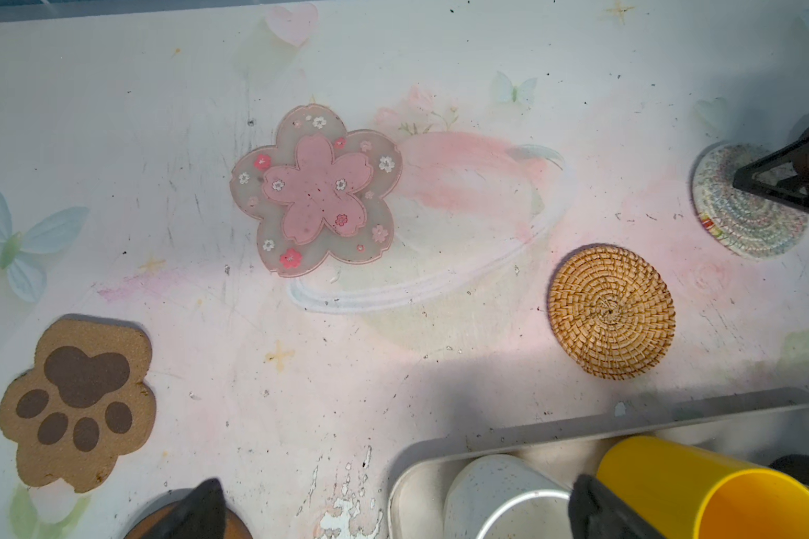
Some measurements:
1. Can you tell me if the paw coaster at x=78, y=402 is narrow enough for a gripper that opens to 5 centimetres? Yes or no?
No
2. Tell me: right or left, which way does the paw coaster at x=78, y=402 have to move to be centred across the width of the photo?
right
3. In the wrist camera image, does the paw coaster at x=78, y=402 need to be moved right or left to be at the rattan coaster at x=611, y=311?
right
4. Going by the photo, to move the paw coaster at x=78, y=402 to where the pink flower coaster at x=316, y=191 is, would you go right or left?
right
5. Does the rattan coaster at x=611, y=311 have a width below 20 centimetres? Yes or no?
Yes
